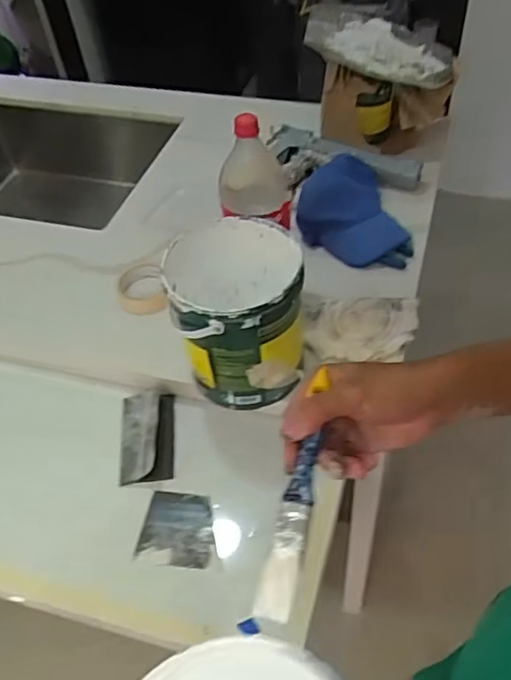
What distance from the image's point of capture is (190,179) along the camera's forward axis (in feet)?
3.982

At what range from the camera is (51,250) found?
1.084 meters

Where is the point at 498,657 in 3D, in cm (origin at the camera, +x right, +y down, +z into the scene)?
(16.9, 22.1, 40.1)

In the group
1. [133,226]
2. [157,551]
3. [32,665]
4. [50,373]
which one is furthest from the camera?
[32,665]

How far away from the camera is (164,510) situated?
2.584 ft

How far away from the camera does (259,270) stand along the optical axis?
2.778 feet

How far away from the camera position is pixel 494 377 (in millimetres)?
461

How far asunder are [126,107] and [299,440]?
47.69 inches

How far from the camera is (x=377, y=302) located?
2.946ft

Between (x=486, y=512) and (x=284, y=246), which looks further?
(x=486, y=512)

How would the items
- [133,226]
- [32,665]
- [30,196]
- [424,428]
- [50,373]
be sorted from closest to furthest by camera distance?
[424,428] < [50,373] < [133,226] < [30,196] < [32,665]

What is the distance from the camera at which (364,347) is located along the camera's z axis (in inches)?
34.49

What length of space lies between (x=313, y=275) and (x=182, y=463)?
0.358m

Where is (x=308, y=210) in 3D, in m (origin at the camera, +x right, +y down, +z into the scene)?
(0.093, -0.224, 1.032)

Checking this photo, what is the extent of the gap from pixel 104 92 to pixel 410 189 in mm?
753

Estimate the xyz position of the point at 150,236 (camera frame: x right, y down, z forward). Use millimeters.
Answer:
(-194, -193, 1125)

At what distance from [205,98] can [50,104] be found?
0.396 metres

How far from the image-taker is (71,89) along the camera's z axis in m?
1.441

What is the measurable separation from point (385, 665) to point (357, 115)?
1.282m

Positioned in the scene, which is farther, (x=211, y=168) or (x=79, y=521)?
(x=211, y=168)

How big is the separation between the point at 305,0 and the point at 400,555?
6.897ft

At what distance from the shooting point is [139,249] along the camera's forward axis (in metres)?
1.124

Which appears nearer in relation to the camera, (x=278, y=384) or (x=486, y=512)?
(x=278, y=384)
